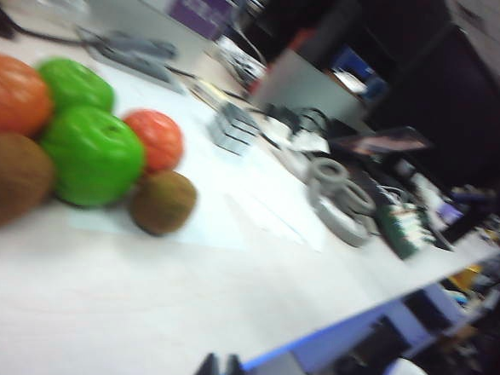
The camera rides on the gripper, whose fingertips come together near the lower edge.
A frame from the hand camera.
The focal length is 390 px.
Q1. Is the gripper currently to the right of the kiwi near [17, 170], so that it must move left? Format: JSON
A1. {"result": true}

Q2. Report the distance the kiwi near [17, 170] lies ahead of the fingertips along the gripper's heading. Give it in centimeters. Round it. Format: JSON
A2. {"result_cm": 16}

